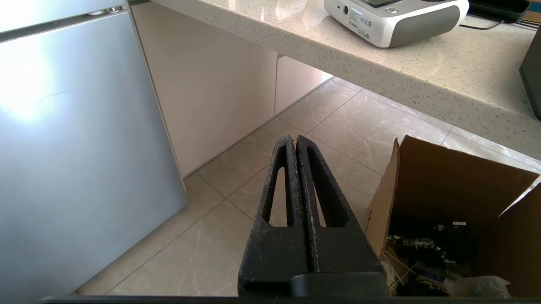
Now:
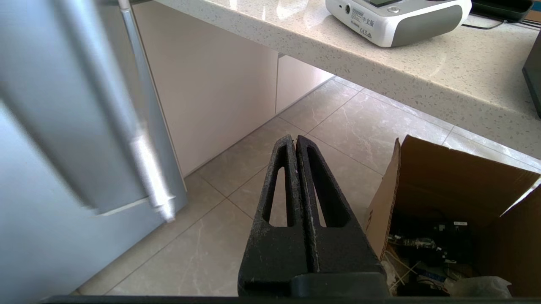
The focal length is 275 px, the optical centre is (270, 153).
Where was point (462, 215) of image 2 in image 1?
[461, 215]
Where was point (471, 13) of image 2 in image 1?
[469, 14]
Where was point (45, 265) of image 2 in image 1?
[44, 266]
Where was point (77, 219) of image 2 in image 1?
[76, 220]
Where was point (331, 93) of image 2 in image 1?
[330, 94]
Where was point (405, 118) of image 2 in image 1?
[404, 118]
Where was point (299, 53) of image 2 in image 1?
[298, 53]
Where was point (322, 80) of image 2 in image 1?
[321, 81]
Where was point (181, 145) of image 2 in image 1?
[181, 146]
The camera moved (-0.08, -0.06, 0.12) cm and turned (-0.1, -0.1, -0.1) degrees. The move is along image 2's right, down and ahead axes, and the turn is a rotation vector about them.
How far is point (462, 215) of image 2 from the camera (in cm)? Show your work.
In image 1: (461, 215)
Lens distortion: small
With the camera's turn undone = (461, 215) rotated by (0.1, 0.1, 0.1) degrees = (462, 215)
Shift in x = 462 − 462 = 0 px, too small to triangulate
Depth by eye ≈ 101.4 cm
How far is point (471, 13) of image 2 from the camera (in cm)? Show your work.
In image 1: (469, 14)
Lens distortion: small
With the camera's turn undone = (469, 14) rotated by (0.1, 0.1, 0.1) degrees = (470, 14)
Shift in x = 470 − 471 = -1 px, too small to triangulate
Depth by eye ≈ 48.3 cm
